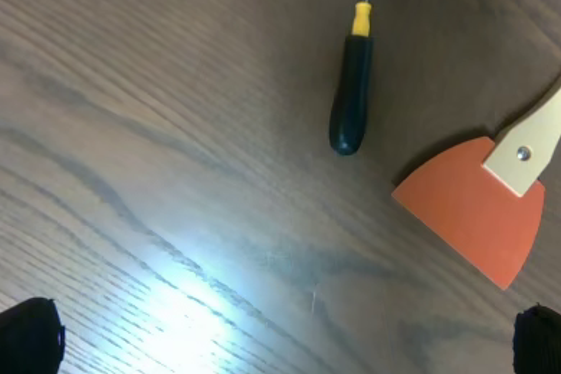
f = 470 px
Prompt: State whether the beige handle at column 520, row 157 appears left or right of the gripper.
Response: The beige handle at column 520, row 157 is positioned to the gripper's right.

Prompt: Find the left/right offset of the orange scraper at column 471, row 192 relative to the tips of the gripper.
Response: The left/right displacement of the orange scraper at column 471, row 192 relative to the tool tip is 11.6 centimeters right.

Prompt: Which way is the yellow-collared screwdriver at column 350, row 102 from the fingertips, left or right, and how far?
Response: The arm's lateral step to align the jaws with the yellow-collared screwdriver at column 350, row 102 is 3.7 centimeters right.

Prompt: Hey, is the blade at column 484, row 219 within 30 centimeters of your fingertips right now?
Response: yes

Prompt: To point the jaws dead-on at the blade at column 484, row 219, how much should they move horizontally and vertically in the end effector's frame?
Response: The alignment correction needed for the blade at column 484, row 219 in gripper coordinates is 12.5 centimeters right and 9.3 centimeters down.

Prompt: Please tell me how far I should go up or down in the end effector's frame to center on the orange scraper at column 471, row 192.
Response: The gripper's vertical error to the orange scraper at column 471, row 192, expressed in its own frame, is 7.7 centimeters down.

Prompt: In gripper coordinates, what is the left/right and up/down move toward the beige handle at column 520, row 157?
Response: The sideways and vertical offset from the gripper's axis to the beige handle at column 520, row 157 is 15.0 centimeters right and 5.8 centimeters down.

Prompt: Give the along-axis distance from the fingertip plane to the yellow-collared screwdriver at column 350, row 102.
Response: In the gripper's forward direction, the gap from the tips to the yellow-collared screwdriver at column 350, row 102 measures 21.1 centimeters.

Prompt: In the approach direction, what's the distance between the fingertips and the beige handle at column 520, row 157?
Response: Counting only the direction the gripper points, the beige handle at column 520, row 157 is ahead of the jaw tips by 20.5 centimeters.

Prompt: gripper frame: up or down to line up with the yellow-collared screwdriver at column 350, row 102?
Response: To aim directly at the yellow-collared screwdriver at column 350, row 102, the end effector must shift, in its own frame, down.

